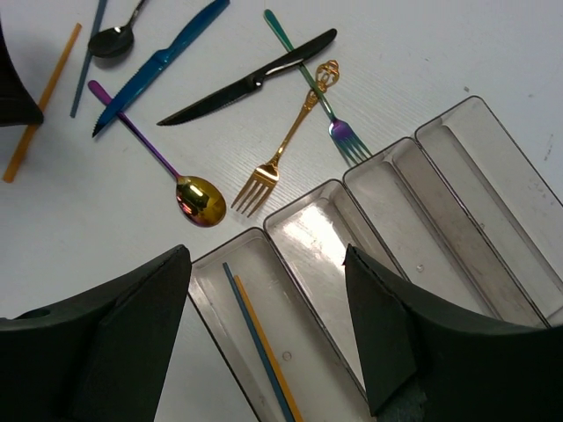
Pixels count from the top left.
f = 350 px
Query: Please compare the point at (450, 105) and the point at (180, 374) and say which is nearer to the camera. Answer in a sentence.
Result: When the point at (450, 105) and the point at (180, 374) are compared by distance to the camera, the closer is the point at (180, 374).
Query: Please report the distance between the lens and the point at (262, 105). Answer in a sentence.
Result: Relative to the camera, the point at (262, 105) sits at a depth of 36.8 centimeters.
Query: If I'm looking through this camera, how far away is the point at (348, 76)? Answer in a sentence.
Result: The camera is separated from the point at (348, 76) by 37.8 centimeters.
